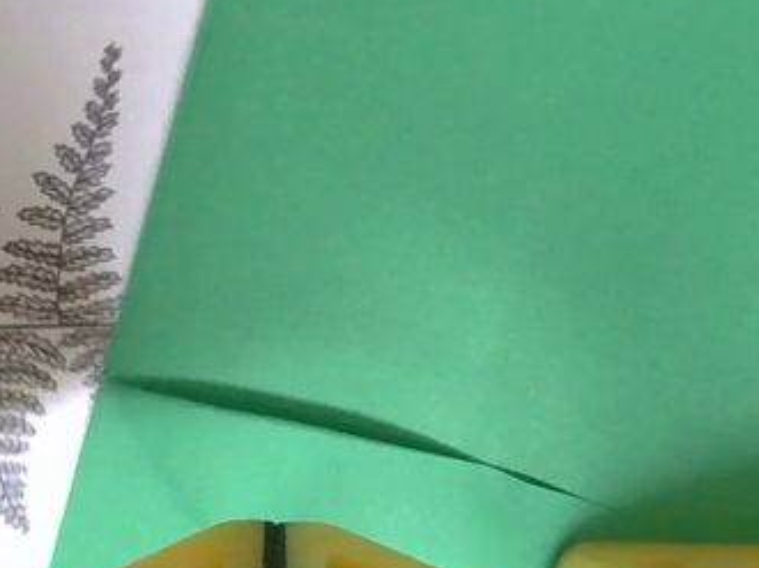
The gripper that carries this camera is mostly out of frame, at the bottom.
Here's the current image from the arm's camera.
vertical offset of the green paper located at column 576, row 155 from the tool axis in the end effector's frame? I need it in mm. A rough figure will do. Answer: 34 up
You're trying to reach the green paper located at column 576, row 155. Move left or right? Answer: right
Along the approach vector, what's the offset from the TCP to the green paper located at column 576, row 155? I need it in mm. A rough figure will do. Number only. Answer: 31
